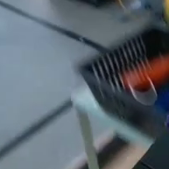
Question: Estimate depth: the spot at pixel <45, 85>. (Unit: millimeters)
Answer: 2029 millimeters

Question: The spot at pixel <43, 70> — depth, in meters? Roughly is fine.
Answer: 2.17 meters

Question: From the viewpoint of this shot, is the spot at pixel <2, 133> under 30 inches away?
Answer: No

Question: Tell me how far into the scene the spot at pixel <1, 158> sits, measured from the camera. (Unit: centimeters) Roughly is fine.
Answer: 162 centimeters

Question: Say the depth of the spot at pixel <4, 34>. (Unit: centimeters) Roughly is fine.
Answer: 272 centimeters

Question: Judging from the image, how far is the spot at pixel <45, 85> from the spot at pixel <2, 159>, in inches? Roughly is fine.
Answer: 23 inches

